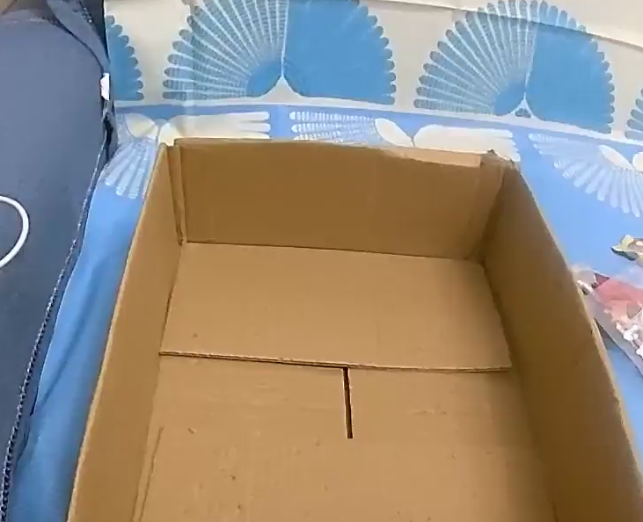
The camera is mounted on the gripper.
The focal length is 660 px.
Q1. How far away does the spot at (x=612, y=223) sit from the point where this was shot? Roughly is fine. Tell me briefly.
A1. Around 68 cm.

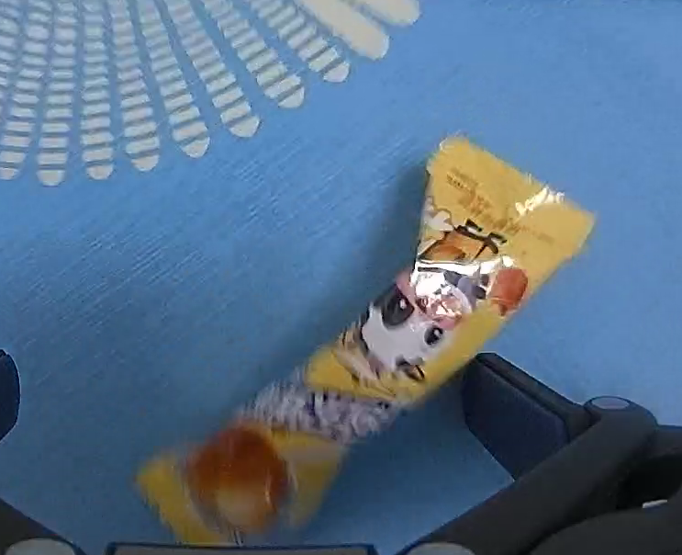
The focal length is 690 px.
Q2. How far away does the spot at (x=173, y=198) sit from the point where this was shot? Roughly is fine. Tell me briefly.
A2. Around 18 cm.

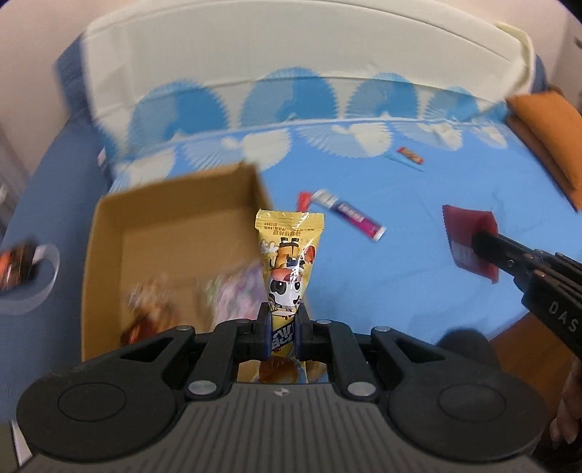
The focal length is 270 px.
Q3. How far away does the spot at (x=371, y=297) sit from the point where this was shot? Roughly is fine. Tell me briefly.
A3. Around 43 cm.

